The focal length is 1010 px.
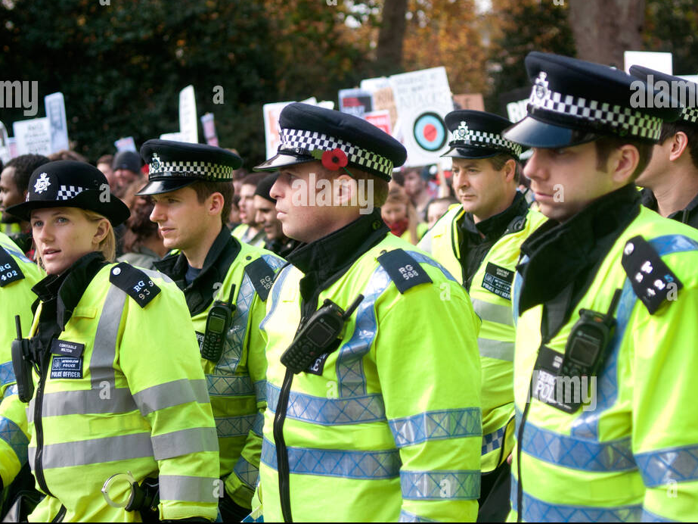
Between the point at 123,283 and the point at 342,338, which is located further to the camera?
the point at 123,283

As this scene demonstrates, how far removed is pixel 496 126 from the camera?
16.9 ft

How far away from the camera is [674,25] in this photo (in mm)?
26519

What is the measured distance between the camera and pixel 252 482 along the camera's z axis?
4.30 metres

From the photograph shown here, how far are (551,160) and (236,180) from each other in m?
6.90

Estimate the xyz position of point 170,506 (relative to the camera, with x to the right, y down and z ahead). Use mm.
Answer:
(-603, 824, 3421)

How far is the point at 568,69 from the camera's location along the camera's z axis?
8.82 ft

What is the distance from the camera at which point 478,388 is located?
3.01 metres

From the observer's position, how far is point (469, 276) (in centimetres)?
510

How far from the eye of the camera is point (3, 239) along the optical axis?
4.86 metres

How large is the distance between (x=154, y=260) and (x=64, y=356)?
2.80m

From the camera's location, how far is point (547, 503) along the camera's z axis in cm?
254

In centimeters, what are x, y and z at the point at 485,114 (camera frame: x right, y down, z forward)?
(69, -75, 512)

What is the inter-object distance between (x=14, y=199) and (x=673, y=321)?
5.08 m

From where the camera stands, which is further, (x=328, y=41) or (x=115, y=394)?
(x=328, y=41)

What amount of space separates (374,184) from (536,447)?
1.12 meters

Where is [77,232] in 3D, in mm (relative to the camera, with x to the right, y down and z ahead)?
(-1048, -112, 3867)

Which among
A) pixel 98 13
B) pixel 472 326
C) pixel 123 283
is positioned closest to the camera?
pixel 472 326

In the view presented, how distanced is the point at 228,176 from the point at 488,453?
182cm

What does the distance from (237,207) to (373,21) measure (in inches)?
449

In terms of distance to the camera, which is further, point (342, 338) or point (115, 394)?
point (115, 394)

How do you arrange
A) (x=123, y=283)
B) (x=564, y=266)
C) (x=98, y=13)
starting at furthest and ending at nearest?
(x=98, y=13)
(x=123, y=283)
(x=564, y=266)

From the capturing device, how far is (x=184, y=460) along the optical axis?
3.50 meters
